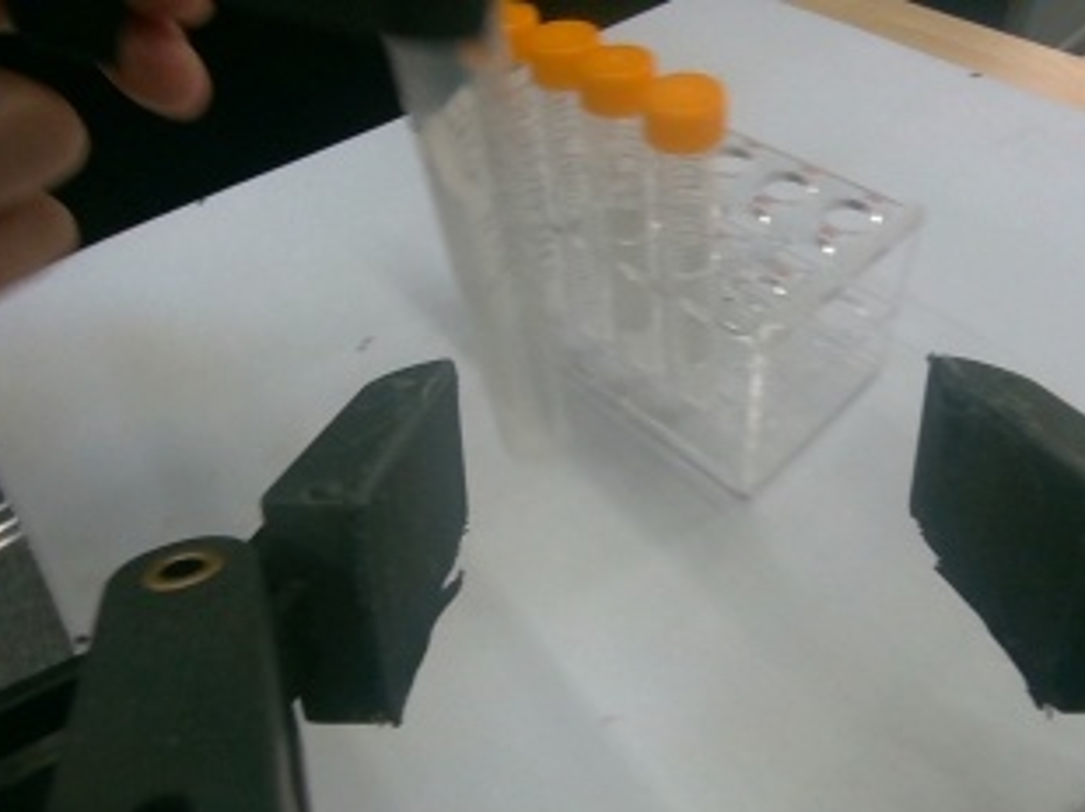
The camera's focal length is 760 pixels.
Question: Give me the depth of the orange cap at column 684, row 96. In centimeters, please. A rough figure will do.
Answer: Its depth is about 18 cm.

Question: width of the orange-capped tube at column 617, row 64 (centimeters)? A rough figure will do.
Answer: Maybe 2 cm.

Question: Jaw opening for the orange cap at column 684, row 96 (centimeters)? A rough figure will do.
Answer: Around 2 cm, I'd say.

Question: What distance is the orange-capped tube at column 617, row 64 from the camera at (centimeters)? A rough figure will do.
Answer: About 19 cm from the camera.

